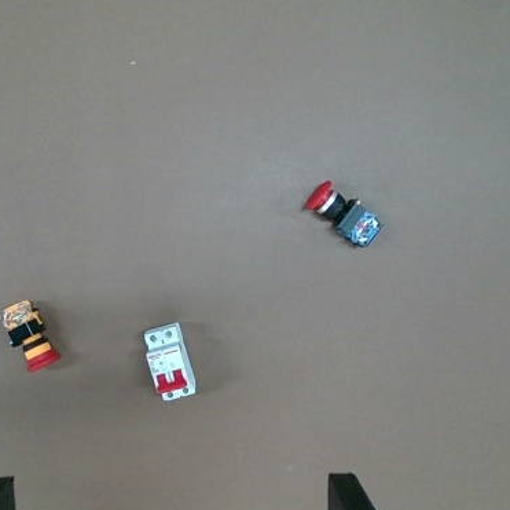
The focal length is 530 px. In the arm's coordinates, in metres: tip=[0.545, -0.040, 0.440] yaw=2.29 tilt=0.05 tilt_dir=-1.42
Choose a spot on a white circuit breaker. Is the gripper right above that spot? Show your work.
White circuit breaker: pixel (168, 356)
Spot straight below the gripper: (208, 307)
Gap right in the image ≈ -0.040 m
Gap up in the image ≈ -0.043 m
Image right, in the arm's axes = (cos(yaw), sin(yaw)) = (cos(2.29), sin(2.29)) = (-0.659, 0.752)
Image up, in the arm's axes = (-sin(yaw), cos(yaw)) = (-0.752, -0.659)
Move = gap right × image right + gap up × image up = -0.040 × (-0.659, 0.752) + (-0.043) × (-0.752, -0.659) = (0.059, -0.002) m
New position = tip + move = (0.545, -0.040) + (0.059, -0.002) = (0.604, -0.042) m
Length of the move = √(0.059² + (-0.002)²) = 0.059 m
Lined up (within 0.02 m)? 0.059 ≥ 0.02, so no
